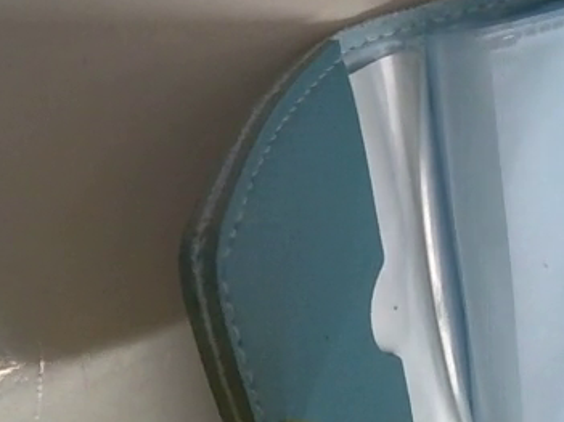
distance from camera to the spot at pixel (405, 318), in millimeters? The spot at pixel (405, 318) sits about 125 mm away.
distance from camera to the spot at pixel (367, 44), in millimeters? The spot at pixel (367, 44) sits about 105 mm away.
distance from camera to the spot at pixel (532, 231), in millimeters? The spot at pixel (532, 231) sits about 116 mm away.
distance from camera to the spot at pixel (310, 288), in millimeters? The spot at pixel (310, 288) sits about 100 mm away.
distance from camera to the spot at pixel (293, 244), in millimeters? The spot at pixel (293, 244) sits about 95 mm away.
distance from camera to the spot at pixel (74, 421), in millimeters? The spot at pixel (74, 421) sits about 109 mm away.
